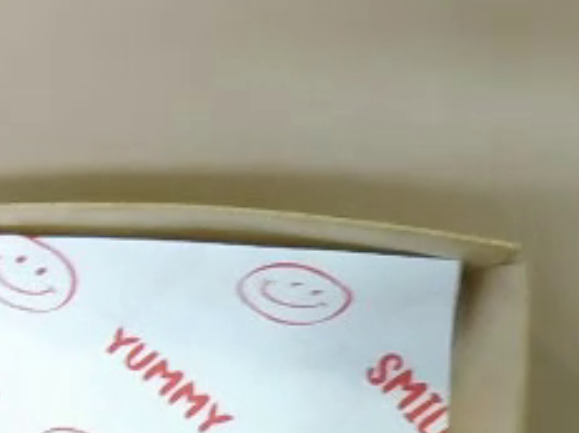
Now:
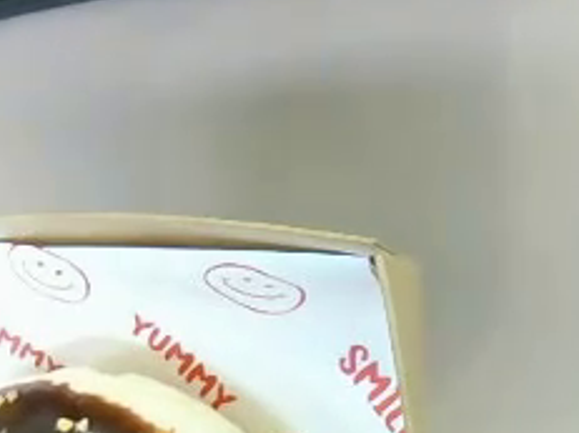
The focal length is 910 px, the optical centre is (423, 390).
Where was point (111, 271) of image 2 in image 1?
moved
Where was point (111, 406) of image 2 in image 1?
moved
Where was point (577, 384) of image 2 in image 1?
out of view
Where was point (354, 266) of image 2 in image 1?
moved
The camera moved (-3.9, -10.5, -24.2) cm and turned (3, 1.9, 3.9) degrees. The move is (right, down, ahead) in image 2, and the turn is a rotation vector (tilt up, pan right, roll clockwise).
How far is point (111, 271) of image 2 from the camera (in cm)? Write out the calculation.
Same point in image 1: it moved, so can't triangulate
Depth ≈ 13.9 cm
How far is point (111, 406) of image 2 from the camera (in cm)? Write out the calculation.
Same point in image 1: it moved, so can't triangulate
Depth ≈ 14.2 cm
